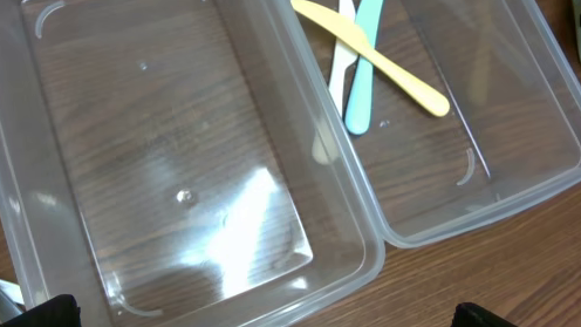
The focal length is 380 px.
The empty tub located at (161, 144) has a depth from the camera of thirty-one centimetres.
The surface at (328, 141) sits twenty-three centimetres from the camera.
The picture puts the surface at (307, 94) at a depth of twenty-four centimetres.
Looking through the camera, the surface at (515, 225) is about thirty-six centimetres away.
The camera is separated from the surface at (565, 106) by twenty-nine centimetres.
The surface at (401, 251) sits thirty-three centimetres from the camera.
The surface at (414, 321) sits thirty-one centimetres from the camera.
